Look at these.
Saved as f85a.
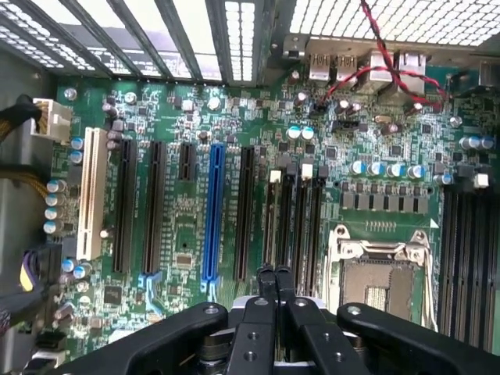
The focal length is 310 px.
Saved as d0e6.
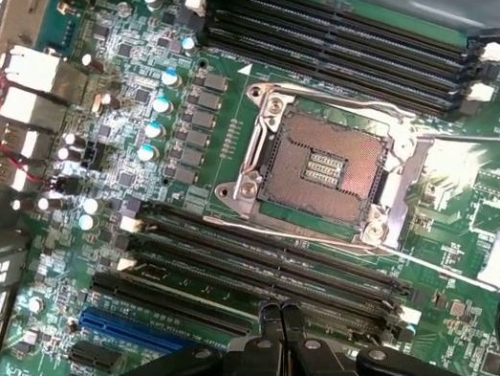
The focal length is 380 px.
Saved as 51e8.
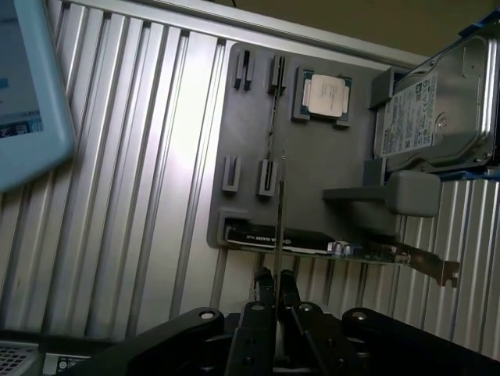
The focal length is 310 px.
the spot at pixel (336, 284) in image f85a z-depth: 212mm.
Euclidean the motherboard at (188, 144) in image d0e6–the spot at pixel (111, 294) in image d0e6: 90mm.
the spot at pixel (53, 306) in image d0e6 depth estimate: 209mm.
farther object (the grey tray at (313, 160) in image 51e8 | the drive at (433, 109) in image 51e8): The grey tray.
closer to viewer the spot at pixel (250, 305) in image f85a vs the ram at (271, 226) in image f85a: The spot at pixel (250, 305) in image f85a.
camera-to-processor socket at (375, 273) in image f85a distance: 212mm.
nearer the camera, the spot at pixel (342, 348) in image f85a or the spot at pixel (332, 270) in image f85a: The spot at pixel (342, 348) in image f85a.
